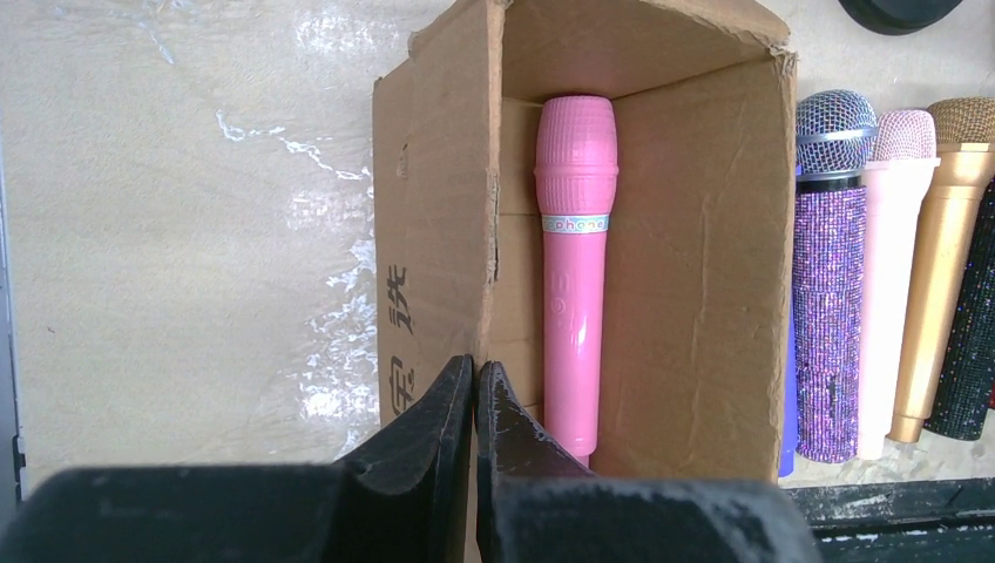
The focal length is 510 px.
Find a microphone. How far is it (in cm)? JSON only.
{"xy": [838, 122], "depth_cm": 28.5}
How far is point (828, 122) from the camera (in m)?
0.286
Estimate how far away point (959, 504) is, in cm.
40.7
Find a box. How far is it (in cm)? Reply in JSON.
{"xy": [685, 59], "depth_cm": 21.2}
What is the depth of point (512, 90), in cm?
26.2
